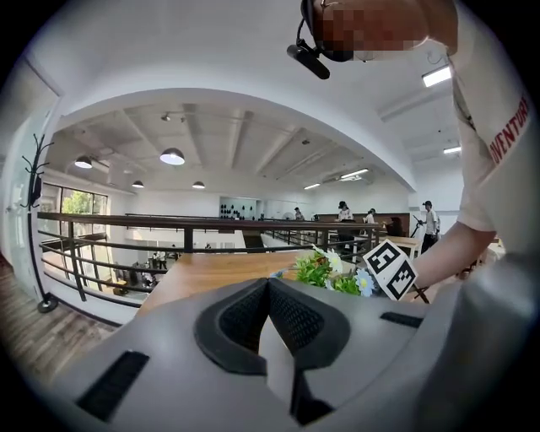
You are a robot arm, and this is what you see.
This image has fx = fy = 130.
Which is the more faraway one, pixel (256, 129) or the dark railing seen at (169, 224)? Return JSON. -> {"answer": "pixel (256, 129)"}
Say whether pixel (316, 164) is located less than 10 m from the camera that shot this. Return JSON. -> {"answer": true}
Tell me how far into the scene pixel (334, 225) sits, measured from the camera. Use m. No need to be exact. Return JSON. -> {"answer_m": 1.3}
How far back from pixel (332, 134) is pixel (256, 183) along the optical axis? Use m. No need to be exact. Return JSON. -> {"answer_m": 5.1}
Find the distance between pixel (190, 287) and the camera. Use m. No need to be exact. Return JSON. -> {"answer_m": 0.4}
Give me the depth of pixel (226, 282). Use m. No need to be exact. Return JSON. -> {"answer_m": 0.5}
Judging from the image, how far is the dark railing seen at (169, 224) from pixel (332, 134)? Use m. No need to be exact. Return JSON. -> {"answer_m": 2.0}
